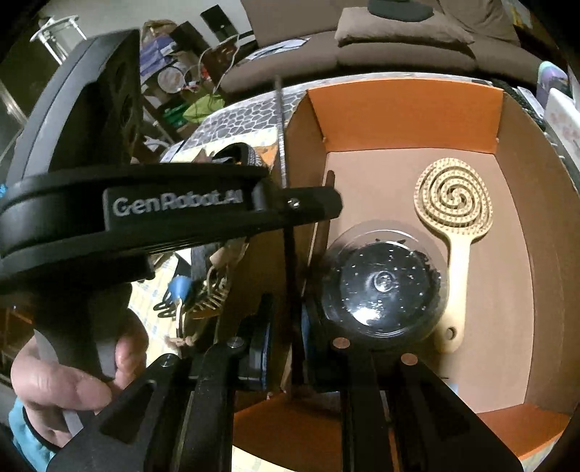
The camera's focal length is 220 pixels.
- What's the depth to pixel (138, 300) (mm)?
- Relative to the camera, pixel (138, 300) sits at a depth of 289 mm.
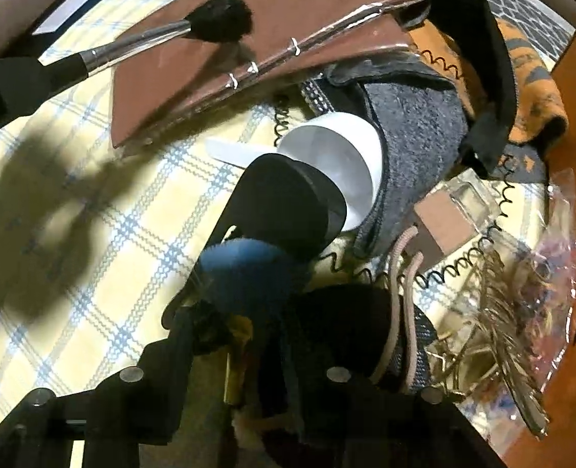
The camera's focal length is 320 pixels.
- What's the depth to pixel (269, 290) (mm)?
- Relative to the camera, pixel (269, 290) sits at a depth of 108 mm.
